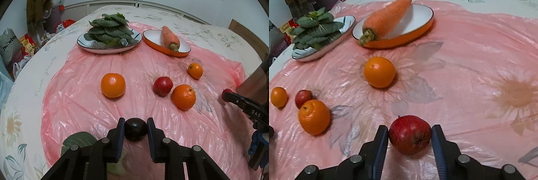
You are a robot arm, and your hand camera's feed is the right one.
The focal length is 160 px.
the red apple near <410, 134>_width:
3.3 cm
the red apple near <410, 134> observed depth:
11.0 cm
